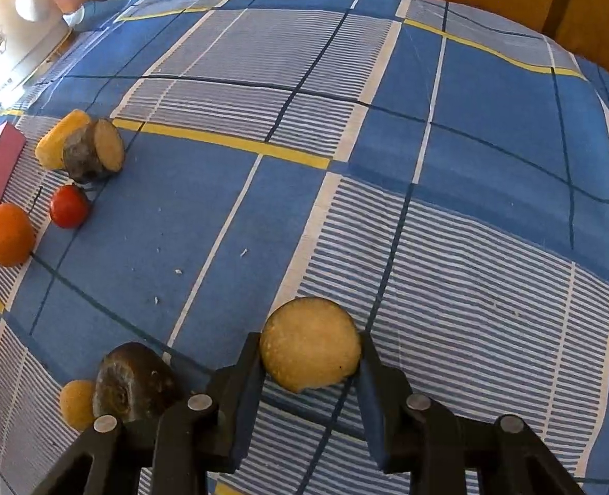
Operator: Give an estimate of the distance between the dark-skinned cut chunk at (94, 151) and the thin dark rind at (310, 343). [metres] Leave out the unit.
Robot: 0.154
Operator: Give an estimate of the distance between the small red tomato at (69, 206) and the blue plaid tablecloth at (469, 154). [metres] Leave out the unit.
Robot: 0.222
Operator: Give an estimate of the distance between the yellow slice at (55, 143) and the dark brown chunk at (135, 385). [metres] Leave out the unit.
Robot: 0.176
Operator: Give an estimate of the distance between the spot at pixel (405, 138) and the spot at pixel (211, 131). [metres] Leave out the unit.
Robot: 0.108
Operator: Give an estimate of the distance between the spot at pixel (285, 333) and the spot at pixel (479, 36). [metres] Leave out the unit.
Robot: 0.263
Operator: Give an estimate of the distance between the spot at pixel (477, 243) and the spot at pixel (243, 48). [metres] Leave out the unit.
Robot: 0.205
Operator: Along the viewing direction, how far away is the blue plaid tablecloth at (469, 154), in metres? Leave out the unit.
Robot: 0.148
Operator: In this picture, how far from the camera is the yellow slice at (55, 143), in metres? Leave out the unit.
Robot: 0.162
